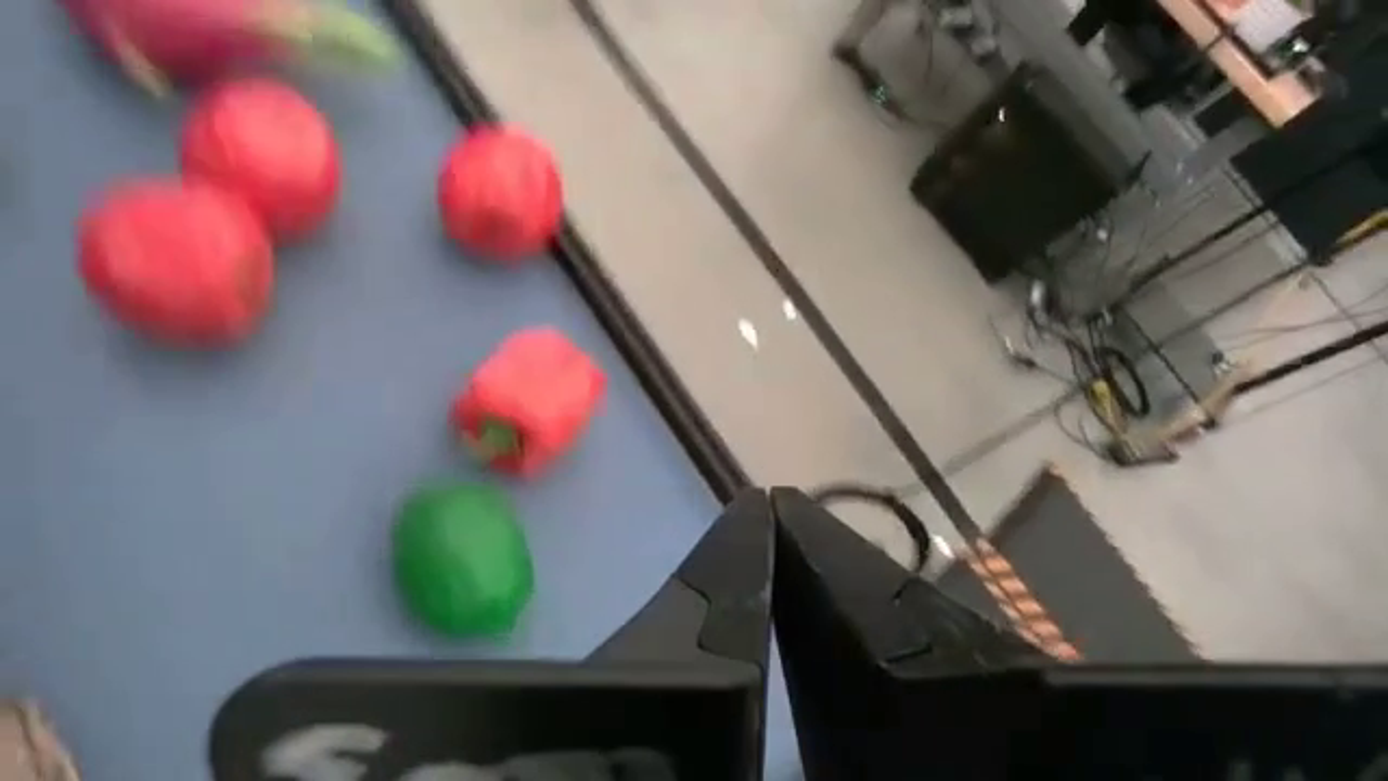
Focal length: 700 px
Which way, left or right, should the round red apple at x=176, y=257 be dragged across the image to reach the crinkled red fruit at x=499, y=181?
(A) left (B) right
B
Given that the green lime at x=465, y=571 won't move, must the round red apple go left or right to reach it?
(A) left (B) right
B
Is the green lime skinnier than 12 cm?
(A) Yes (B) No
A
